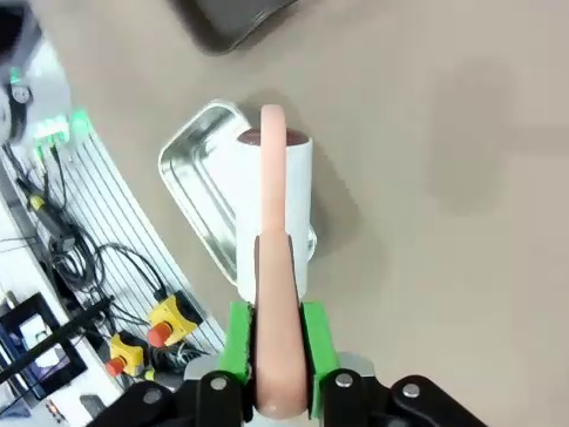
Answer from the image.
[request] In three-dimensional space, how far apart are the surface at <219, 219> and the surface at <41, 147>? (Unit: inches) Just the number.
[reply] 20.3
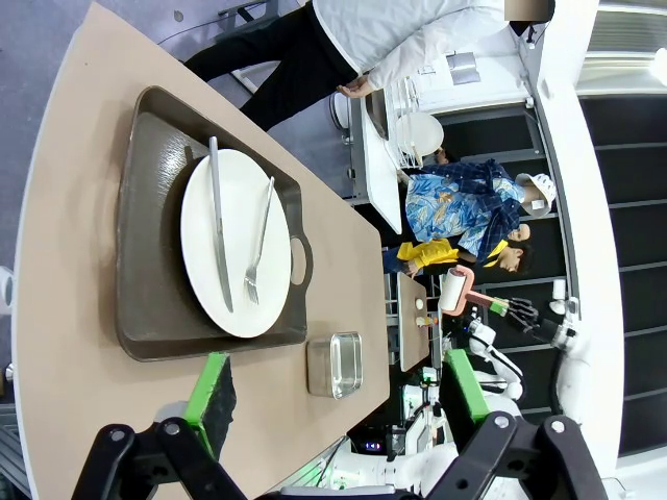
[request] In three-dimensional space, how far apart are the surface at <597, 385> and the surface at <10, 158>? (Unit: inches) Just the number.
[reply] 201.7
